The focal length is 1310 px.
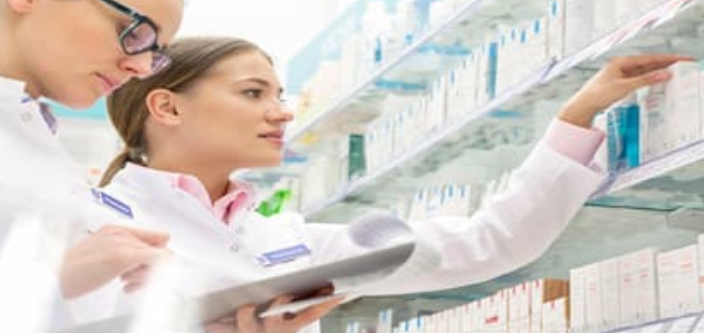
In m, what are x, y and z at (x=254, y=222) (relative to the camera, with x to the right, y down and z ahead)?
(-0.20, 0.12, 2.72)

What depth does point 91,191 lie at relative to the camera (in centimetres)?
195

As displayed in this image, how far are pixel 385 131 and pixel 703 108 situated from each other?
87.6 inches

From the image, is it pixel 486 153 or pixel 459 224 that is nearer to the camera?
pixel 459 224

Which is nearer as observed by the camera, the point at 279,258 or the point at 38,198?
the point at 38,198

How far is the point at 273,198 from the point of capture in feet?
19.4

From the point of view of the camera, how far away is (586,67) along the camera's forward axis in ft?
10.3

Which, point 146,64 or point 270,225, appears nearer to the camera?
point 146,64

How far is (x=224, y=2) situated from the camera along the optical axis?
7311 mm

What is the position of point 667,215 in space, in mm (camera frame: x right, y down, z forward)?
(758, 118, 3110)

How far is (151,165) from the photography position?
267 centimetres

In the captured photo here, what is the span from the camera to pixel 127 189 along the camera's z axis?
247 cm

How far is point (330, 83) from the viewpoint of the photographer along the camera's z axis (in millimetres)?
5545

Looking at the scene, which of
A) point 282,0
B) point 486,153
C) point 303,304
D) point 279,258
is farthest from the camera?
point 282,0

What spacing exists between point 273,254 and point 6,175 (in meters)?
0.94

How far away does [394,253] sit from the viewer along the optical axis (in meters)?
1.46

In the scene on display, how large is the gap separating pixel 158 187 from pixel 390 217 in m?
0.86

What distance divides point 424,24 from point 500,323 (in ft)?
4.85

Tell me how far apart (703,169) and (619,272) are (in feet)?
1.00

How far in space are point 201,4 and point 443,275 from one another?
4.81m

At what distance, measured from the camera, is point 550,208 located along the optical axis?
2694 mm

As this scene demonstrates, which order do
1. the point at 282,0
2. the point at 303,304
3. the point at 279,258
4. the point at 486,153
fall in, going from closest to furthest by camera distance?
the point at 303,304 < the point at 279,258 < the point at 486,153 < the point at 282,0

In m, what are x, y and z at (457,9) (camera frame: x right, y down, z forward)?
(0.34, -0.50, 4.19)
